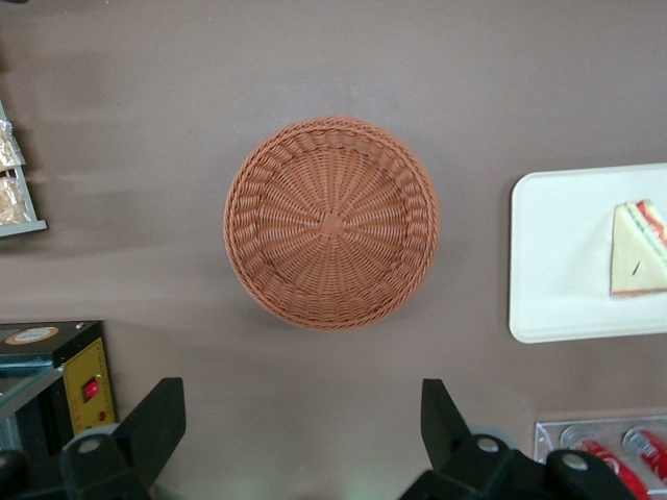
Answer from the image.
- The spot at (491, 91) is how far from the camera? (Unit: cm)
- Close to 56.7 cm.
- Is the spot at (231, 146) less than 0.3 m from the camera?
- no
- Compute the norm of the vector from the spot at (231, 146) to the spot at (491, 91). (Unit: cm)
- Somewhere around 37.5 cm.
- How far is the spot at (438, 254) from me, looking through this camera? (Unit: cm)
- That's 61.4 cm.
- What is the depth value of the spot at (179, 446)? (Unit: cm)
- Depth: 67.3 cm.
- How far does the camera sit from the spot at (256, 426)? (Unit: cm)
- I'd estimate 66.8 cm.
